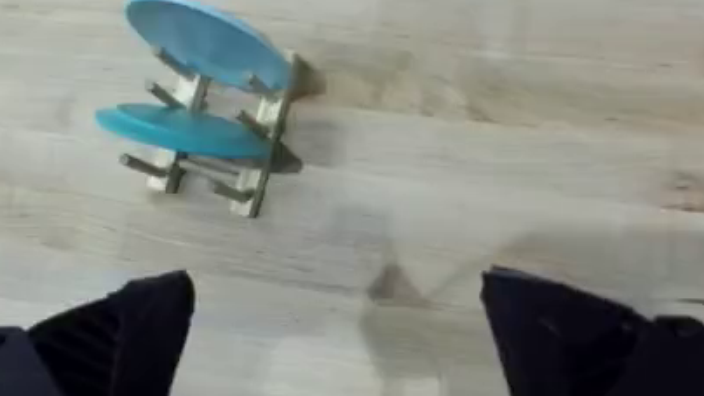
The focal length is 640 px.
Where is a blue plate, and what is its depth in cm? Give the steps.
Position in the image: (211, 42)
Edge pixels: (128, 6), (288, 76)
Apparent span = sqrt((288 - 128)**2 + (76 - 6)**2) = 175 px
True span ~ 10.7 cm
Distance from the camera = focal length * true span / apparent span = 640 * 10.7 / 175 = 39.1 cm
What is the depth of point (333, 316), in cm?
46.2
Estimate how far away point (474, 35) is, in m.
0.455
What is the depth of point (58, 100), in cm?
51.4
